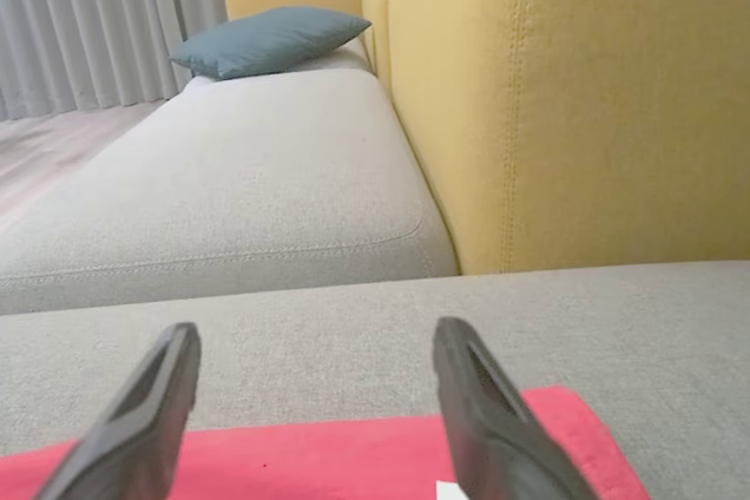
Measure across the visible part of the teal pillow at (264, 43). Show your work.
True size ≈ 52.0 cm
Edges: (186, 67), (356, 16)
Apparent size = sqrt((356 - 186)^2 + (67 - 16)^2) = 177 px
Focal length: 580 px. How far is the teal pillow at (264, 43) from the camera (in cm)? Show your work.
Distance from the camera = focal length * true size / apparent size = 580 * 52.0 / 177 = 170.4 cm
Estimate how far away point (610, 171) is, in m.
0.475
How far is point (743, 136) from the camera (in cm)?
45.5
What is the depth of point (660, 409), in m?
0.266
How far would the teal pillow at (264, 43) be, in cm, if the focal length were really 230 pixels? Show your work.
Distance from the camera = focal length * true size / apparent size = 230 * 52.0 / 177 = 67.6 cm
